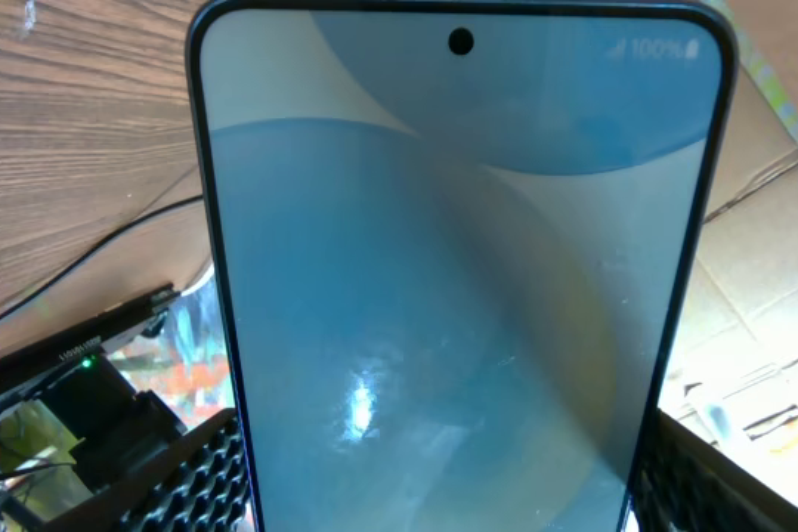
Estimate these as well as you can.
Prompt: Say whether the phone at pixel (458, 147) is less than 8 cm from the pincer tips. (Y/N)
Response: Y

